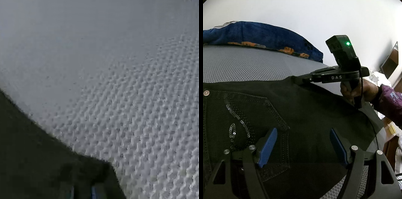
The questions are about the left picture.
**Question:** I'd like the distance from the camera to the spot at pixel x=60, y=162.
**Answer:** around 13 centimeters

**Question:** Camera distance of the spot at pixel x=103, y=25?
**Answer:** around 25 centimeters

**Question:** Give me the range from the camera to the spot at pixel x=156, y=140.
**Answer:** around 15 centimeters

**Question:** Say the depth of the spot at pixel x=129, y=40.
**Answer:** around 22 centimeters

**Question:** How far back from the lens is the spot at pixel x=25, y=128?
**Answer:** around 15 centimeters

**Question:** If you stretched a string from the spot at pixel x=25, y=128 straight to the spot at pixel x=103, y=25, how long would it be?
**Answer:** around 15 centimeters

